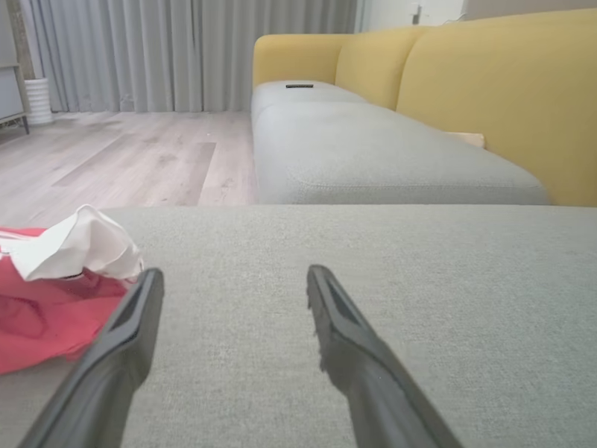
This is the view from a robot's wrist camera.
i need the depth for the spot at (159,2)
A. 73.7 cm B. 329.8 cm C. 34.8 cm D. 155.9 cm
B.
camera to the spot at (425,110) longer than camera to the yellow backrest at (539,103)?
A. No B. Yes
B.
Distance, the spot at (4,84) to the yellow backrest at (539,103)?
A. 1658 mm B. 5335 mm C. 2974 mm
C.
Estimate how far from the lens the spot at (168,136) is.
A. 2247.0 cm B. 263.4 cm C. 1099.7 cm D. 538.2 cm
B.
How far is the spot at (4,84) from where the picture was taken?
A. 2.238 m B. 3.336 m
A.
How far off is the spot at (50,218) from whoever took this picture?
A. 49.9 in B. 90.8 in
A.
